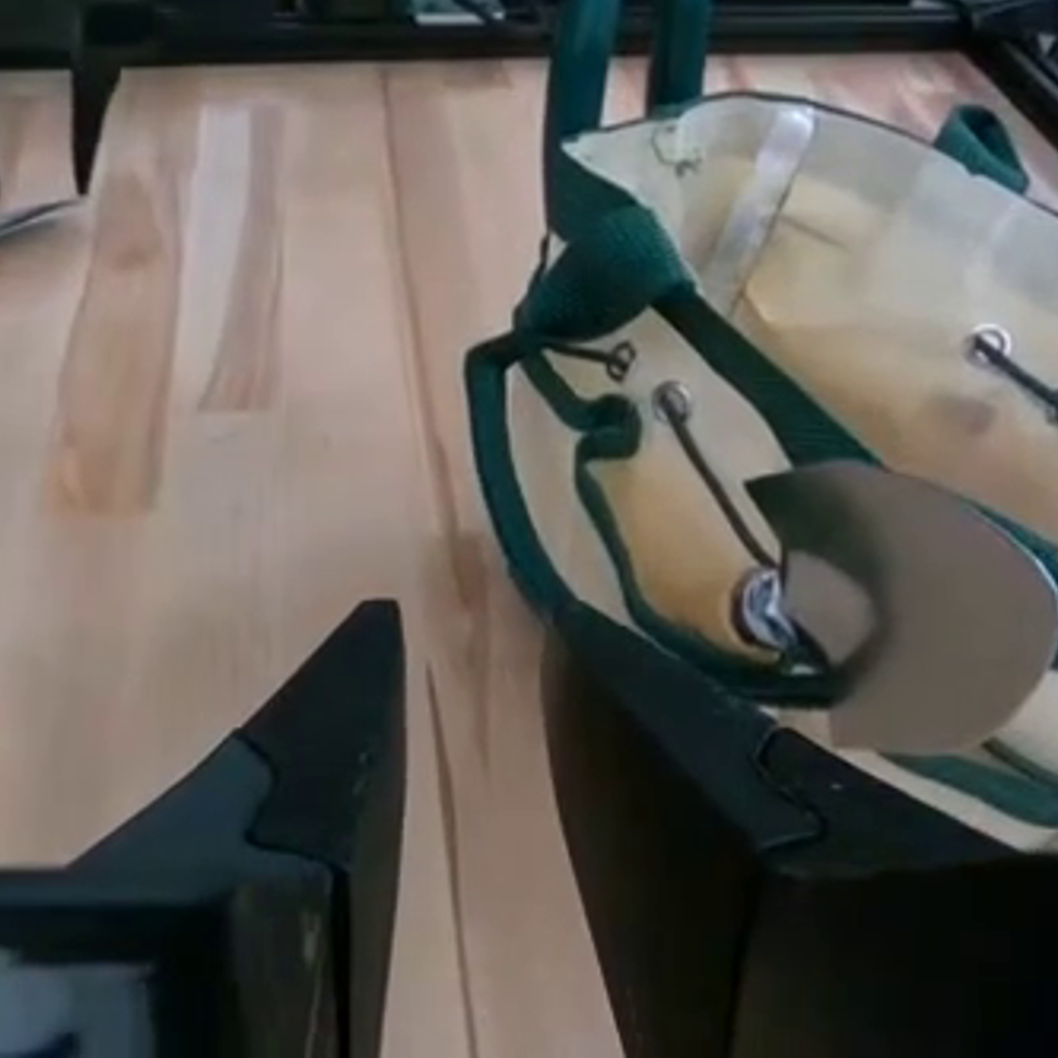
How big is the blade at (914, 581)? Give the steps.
Real span ≈ 4.8 cm
Edges: (881, 471), (966, 748)
Span in pixels = sqrt((966 - 881)^2 + (748 - 471)^2) = 290 px
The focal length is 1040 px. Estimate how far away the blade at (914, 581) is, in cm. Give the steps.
Depth = focal length * real span / span in pixels = 1040 * 4.8 / 290 = 17.2 cm
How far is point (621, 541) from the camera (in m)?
0.232
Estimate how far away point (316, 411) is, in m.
0.392
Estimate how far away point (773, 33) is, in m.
0.594
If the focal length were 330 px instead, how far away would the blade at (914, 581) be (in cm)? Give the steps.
Depth = focal length * real span / span in pixels = 330 * 4.8 / 290 = 5.5 cm
